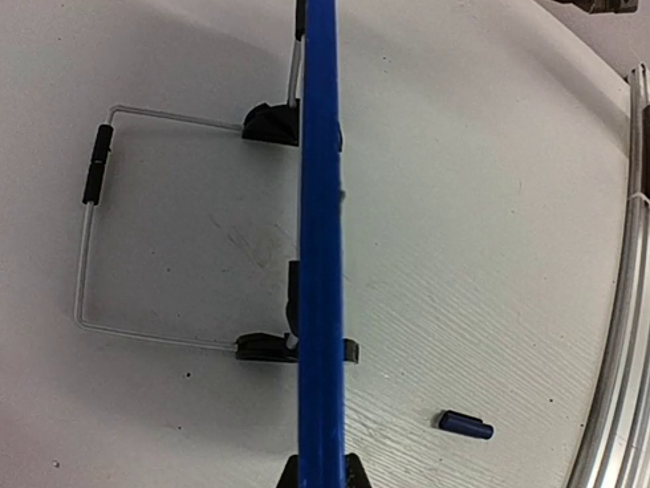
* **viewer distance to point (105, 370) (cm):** 23.6
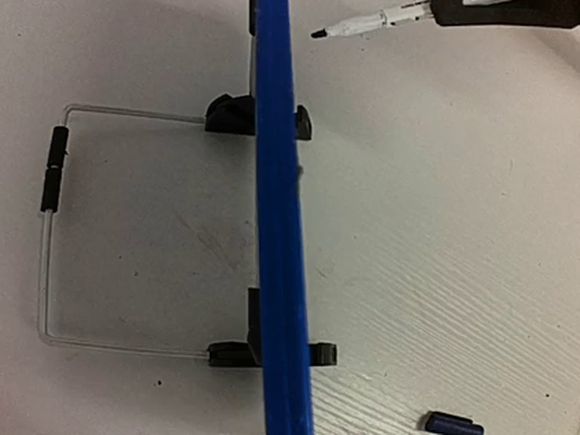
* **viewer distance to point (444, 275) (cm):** 31.5
